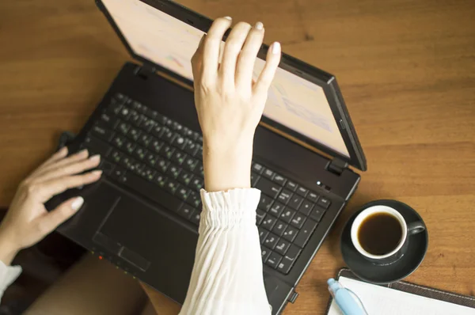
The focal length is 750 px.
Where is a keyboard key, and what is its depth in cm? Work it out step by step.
Pixel: (151, 191)
Edge pixels: (123, 176), (179, 206)
Size in the image = √((179 − 123)² + (206 − 176)²) = 64 px
Physical size ≈ 9.6 cm
Distance = focal length × physical size / size in the image = 750 × 9.6 / 64 = 112.5 cm
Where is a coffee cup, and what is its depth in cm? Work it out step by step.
Pixel: (382, 234)
Edge pixels: (351, 235), (424, 229)
Size in the image = √((424 − 351)² + (235 − 229)²) = 73 px
Physical size ≈ 9.7 cm
Distance = focal length × physical size / size in the image = 750 × 9.7 / 73 = 99.7 cm
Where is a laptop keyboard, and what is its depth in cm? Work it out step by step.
Pixel: (181, 176)
Edge pixels: (93, 124), (309, 233)
Size in the image = √((309 − 93)² + (233 − 124)²) = 242 px
Physical size ≈ 36.2 cm
Distance = focal length × physical size / size in the image = 750 × 36.2 / 242 = 112.2 cm
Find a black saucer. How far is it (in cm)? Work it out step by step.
Pixel: (395, 267)
Edge pixels: (348, 266), (427, 231)
Size in the image = √((427 − 348)² + (266 − 231)²) = 86 px
Physical size ≈ 11.4 cm
Distance = focal length × physical size / size in the image = 750 × 11.4 / 86 = 99.4 cm
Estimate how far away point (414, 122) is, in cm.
108.3
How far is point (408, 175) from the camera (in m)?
1.060
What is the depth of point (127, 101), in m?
1.184
